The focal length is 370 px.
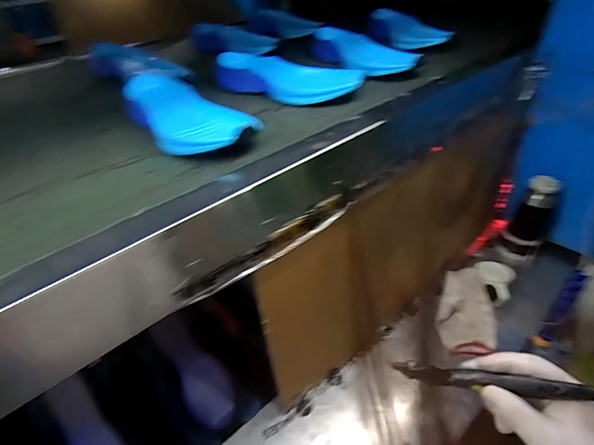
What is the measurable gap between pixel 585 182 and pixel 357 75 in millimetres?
643

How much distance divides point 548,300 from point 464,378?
0.57 metres

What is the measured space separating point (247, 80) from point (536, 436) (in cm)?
53.8

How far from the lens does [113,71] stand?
2.187 feet

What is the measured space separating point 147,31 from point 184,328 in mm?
815

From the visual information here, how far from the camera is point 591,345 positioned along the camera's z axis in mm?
856

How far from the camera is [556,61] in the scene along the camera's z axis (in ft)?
2.23

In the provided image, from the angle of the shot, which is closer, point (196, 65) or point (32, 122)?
point (32, 122)

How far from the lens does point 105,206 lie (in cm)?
36.3

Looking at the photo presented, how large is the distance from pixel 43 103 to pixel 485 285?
887 millimetres

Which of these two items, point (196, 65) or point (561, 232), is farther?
point (561, 232)

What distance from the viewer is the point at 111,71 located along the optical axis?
2.180 feet

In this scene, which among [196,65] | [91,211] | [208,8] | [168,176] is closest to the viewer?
[91,211]

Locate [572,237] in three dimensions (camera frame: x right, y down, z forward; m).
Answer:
(0.634, 0.035, 0.845)

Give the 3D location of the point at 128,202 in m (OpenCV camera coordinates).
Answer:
(-0.167, -0.019, 0.365)

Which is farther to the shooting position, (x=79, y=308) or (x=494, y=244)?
(x=494, y=244)

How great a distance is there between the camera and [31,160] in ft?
2.08

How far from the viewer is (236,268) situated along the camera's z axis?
0.40m

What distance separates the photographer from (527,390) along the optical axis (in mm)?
289

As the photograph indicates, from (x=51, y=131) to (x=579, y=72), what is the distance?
0.96 meters

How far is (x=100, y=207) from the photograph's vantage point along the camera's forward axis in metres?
0.36

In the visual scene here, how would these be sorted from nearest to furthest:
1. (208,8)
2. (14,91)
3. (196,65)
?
(14,91), (196,65), (208,8)

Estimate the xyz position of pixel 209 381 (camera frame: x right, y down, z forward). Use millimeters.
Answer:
(-154, 280, 647)
